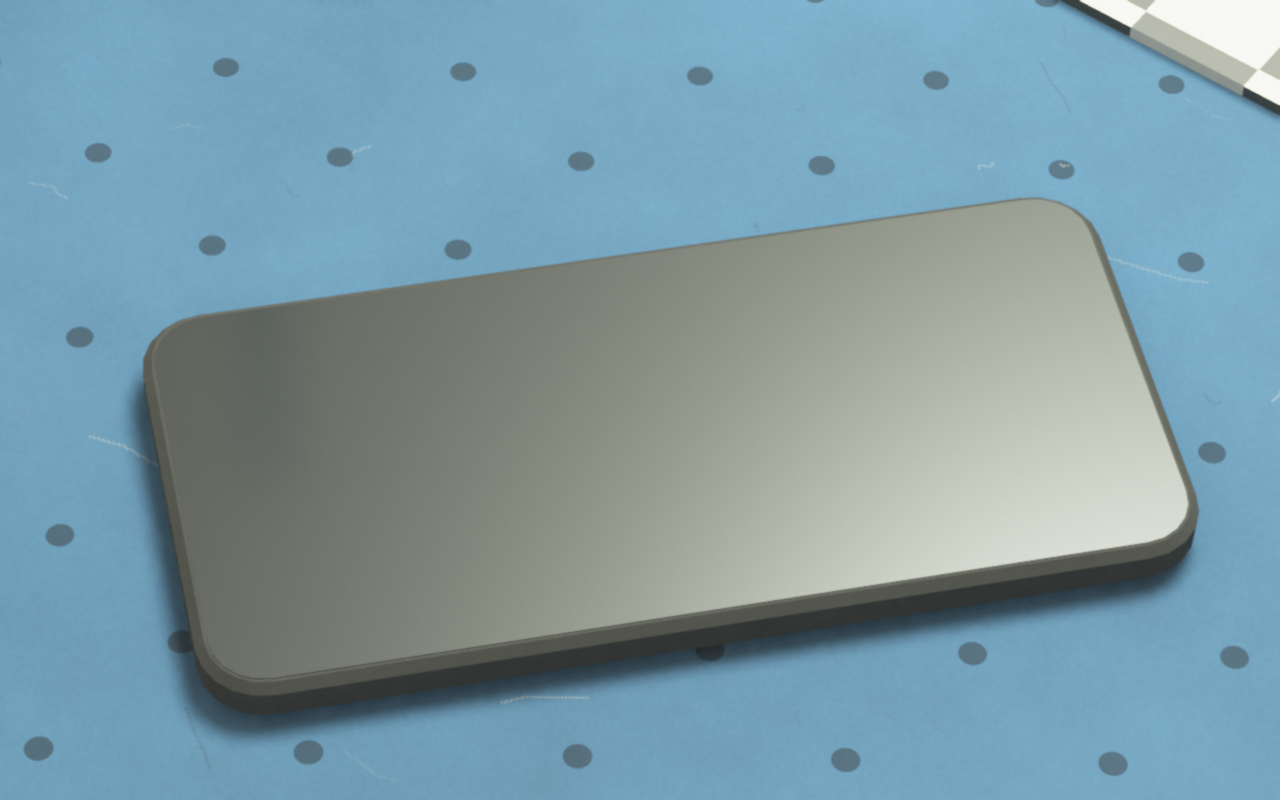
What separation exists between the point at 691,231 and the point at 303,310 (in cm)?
7.0

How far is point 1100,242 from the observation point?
2.437 ft

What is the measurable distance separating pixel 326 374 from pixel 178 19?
93mm

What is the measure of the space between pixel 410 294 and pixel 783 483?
7.2cm

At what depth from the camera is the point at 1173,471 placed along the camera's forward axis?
0.710m

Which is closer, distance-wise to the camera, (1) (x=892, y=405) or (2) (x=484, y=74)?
(1) (x=892, y=405)

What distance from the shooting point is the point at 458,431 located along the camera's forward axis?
2.333ft

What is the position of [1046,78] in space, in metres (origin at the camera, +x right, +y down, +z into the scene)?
(0.071, -0.056, 0.776)

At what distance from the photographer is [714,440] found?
0.712 metres

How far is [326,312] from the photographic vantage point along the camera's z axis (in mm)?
726

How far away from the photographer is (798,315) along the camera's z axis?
28.69 inches

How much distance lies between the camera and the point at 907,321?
72.9 centimetres

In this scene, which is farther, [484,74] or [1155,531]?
[484,74]

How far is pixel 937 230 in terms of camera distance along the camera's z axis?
742 mm

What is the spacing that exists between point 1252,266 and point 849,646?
0.353ft

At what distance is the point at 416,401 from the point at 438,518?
0.024m

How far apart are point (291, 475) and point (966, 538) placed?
0.107 metres

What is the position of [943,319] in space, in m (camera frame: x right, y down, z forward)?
(0.050, -0.013, 0.729)

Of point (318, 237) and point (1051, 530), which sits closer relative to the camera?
point (1051, 530)

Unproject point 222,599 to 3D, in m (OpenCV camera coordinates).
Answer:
(-0.065, 0.031, 0.688)

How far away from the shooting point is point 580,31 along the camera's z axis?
2.559 feet
